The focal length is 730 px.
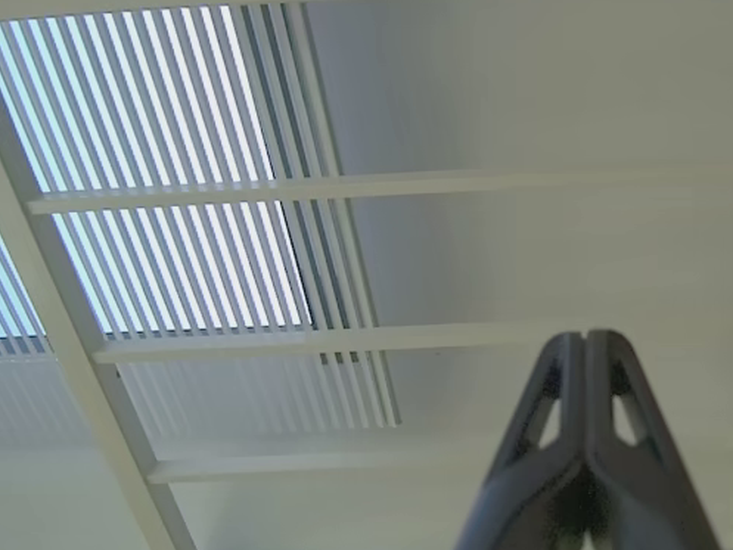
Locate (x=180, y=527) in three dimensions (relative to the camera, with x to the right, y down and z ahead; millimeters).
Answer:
(-266, 375, 1162)

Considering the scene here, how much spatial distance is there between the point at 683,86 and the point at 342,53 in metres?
0.449

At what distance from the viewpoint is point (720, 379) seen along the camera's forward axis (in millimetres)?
1066

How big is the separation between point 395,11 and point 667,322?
518mm

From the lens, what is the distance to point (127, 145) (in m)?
1.042

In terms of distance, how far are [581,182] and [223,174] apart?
499 mm

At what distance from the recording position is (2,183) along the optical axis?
2.883 ft

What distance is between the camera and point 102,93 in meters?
1.010

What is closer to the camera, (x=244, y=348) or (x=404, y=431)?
(x=244, y=348)

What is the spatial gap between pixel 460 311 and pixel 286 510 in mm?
408

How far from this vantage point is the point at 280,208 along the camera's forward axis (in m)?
1.053

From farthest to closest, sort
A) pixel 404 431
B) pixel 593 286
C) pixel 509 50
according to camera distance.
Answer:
pixel 404 431, pixel 593 286, pixel 509 50

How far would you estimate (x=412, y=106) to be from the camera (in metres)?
0.997

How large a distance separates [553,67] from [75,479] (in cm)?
104.2

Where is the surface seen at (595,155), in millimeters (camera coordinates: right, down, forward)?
(313, -168, 969)

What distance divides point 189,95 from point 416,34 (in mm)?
290

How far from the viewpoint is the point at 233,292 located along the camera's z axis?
1.153 meters

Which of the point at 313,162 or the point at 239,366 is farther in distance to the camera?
the point at 239,366

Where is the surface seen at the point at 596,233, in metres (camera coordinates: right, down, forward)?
(0.333, -0.062, 1.022)

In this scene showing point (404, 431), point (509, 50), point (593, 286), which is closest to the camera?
point (509, 50)

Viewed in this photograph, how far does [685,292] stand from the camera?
103.3cm

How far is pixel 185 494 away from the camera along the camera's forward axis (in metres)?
1.225
